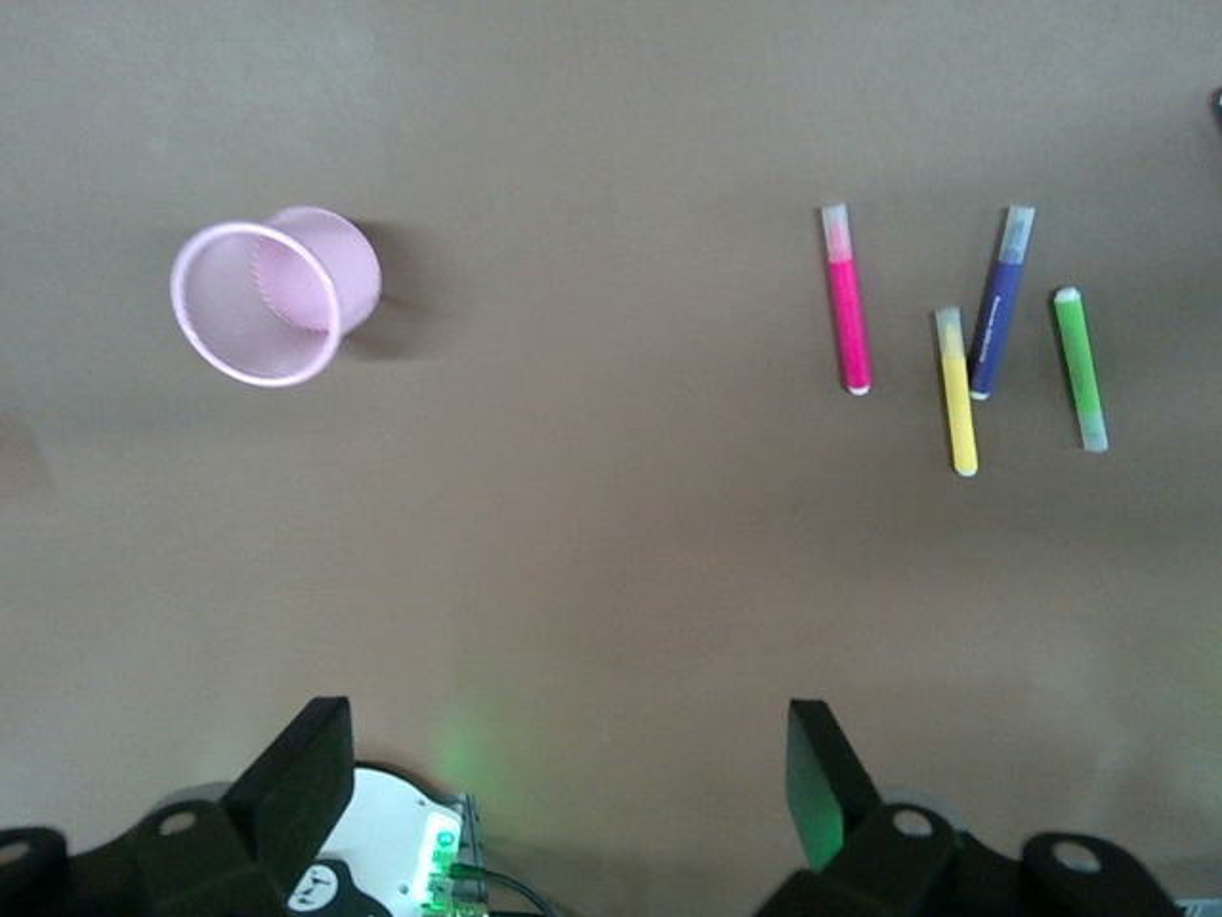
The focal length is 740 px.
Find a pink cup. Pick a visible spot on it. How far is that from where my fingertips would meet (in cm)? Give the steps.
Where the fingertips would meet: at (569, 746), depth ~ 16.4 cm
Pink cup: at (270, 295), depth ~ 48.9 cm
Ahead = object depth - fingertip depth = 48.9 - 16.4 = 32.5 cm
Right of the fingertips ~ -22.0 cm
Down from the fingertips ~ -17.6 cm
Distance = sqrt(ahead**2 + right**2 + down**2) = sqrt(32.5**2 + (-22.0)**2 + (-17.6)**2) = 43.0 cm
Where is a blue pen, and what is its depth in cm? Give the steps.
Location: (1007, 272)
Opposite edges: (974, 398), (1022, 207)
Size in pixels = sqrt((1022 - 974)**2 + (398 - 207)**2) = 197 px
Actual size ~ 13.0 cm
Depth = focal length * actual size / size in pixels = 740 * 13.0 / 197 = 48.8 cm
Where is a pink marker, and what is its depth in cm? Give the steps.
Location: (842, 268)
Opposite edges: (832, 205), (860, 394)
Size in pixels = sqrt((860 - 832)**2 + (394 - 205)**2) = 191 px
Actual size ~ 13.1 cm
Depth = focal length * actual size / size in pixels = 740 * 13.1 / 191 = 50.8 cm
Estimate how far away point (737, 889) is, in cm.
77.0
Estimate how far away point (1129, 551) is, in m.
0.600
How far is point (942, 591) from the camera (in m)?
0.613
